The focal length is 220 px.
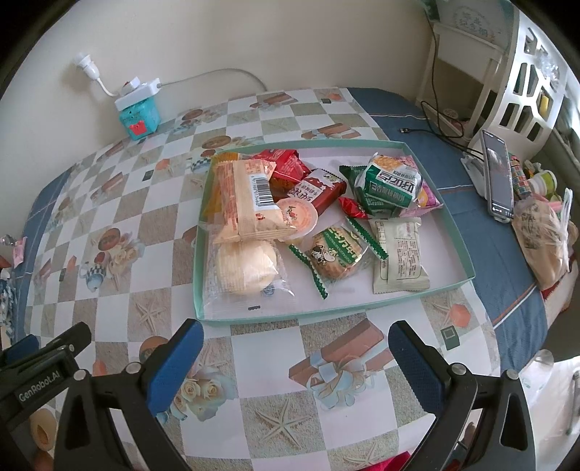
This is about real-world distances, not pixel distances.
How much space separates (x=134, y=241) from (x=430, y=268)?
0.378 m

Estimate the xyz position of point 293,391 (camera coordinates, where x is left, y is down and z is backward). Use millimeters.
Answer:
(1, 119, -169)

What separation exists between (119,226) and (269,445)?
1.130 feet

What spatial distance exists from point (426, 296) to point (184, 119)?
56.8cm

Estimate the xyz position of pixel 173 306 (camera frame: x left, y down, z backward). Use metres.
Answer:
(0.130, 0.055, -0.210)

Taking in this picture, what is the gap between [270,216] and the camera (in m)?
0.170

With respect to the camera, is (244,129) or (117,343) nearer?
(117,343)

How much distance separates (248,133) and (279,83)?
0.226 m

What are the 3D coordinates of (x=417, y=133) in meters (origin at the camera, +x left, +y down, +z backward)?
(-0.251, -0.249, -0.356)

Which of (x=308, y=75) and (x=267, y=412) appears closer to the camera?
(x=267, y=412)

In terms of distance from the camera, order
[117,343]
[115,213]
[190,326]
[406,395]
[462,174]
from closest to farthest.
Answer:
[190,326] → [406,395] → [117,343] → [115,213] → [462,174]

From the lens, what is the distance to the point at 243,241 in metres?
0.188

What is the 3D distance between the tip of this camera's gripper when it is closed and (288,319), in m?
0.075

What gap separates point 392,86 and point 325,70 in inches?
8.19

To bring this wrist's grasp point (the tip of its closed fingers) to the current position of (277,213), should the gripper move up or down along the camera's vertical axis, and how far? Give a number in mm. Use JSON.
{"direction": "up", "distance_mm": 69}

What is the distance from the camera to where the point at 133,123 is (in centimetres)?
33.8

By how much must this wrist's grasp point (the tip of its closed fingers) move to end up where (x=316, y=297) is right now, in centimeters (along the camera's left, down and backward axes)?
(-2.0, 0.5, -8.3)

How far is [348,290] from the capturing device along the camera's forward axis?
214 mm

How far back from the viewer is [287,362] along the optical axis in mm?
183

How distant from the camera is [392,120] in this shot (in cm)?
37.2

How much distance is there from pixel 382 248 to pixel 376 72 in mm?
539

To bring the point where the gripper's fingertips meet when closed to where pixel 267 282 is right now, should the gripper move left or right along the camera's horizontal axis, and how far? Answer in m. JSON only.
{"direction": "left", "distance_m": 0.025}

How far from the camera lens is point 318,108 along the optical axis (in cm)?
38.6

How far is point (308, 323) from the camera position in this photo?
202mm

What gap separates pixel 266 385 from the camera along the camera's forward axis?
0.172 m

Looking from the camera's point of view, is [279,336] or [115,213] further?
[115,213]

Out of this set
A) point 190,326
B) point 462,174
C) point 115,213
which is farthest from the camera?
point 462,174
